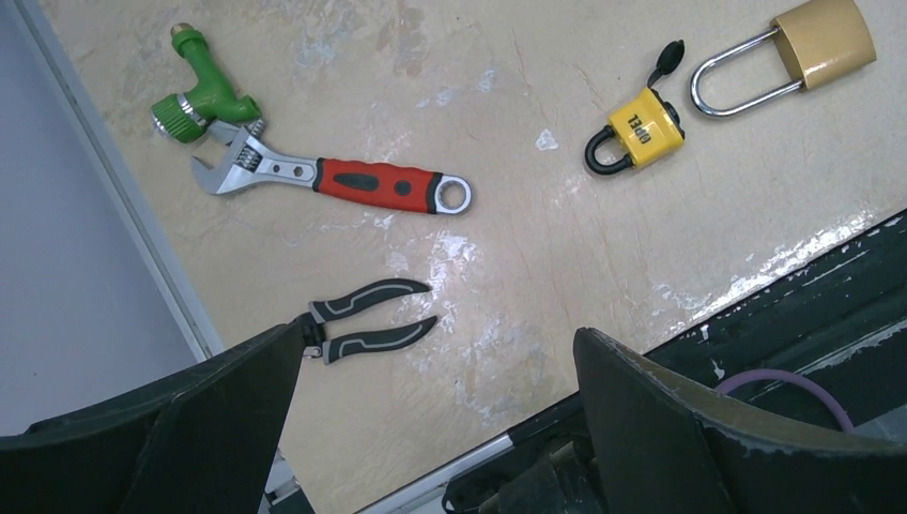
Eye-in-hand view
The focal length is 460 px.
If the green nozzle slid a bit rightward in the camera's view, would the room between it and the gripper become larger or smaller? -> smaller
If this photo were placed immediately to the right of another photo, would the green nozzle be closer to the join than to this photo's outer edge? -> yes
If objects in the photo were listed from top to bottom, which of the brass padlock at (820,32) or the green nozzle would come later? -> the green nozzle
Which edge of the photo, right or left, is the brass padlock farther from? -> left
In OpenGL-style texture coordinates with v = 0 at the bottom of the image, which has the greater v, the green nozzle or the brass padlock? -> the brass padlock
If the wrist turned the camera toward the brass padlock, would it be turning left or right? -> right
